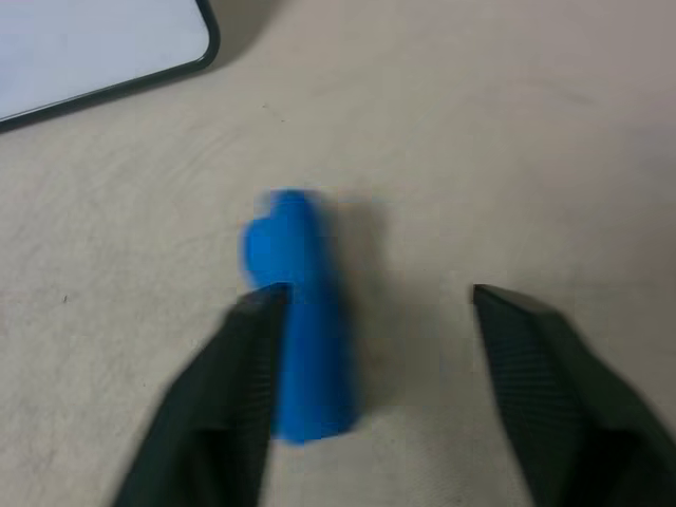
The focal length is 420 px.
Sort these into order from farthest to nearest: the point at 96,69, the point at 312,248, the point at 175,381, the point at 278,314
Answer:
the point at 96,69 → the point at 312,248 → the point at 278,314 → the point at 175,381

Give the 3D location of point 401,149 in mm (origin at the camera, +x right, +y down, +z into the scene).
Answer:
(27, -40, 161)

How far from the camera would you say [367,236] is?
5.93 inches

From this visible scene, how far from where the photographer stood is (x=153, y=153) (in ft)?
0.584

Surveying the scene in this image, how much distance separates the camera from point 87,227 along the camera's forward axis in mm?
170

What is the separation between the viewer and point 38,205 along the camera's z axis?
17.7cm

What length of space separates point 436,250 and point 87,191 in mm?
146

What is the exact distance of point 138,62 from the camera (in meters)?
0.165

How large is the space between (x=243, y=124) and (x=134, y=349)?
0.328ft

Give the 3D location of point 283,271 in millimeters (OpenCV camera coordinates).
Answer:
(-16, 6, 132)

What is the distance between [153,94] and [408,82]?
0.112m

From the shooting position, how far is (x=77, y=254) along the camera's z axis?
0.167m

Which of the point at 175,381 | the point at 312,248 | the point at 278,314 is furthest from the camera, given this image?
the point at 312,248

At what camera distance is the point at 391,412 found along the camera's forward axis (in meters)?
0.121

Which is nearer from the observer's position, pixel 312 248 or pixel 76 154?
pixel 312 248

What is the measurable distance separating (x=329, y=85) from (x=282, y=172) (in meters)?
0.047

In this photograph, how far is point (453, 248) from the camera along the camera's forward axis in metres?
0.144

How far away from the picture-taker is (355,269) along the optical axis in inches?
5.82

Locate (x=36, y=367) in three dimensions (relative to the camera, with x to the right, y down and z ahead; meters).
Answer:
(-0.110, 0.042, 0.153)

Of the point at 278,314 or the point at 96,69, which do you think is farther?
the point at 96,69

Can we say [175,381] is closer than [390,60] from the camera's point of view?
Yes

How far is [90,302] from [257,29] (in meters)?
0.139
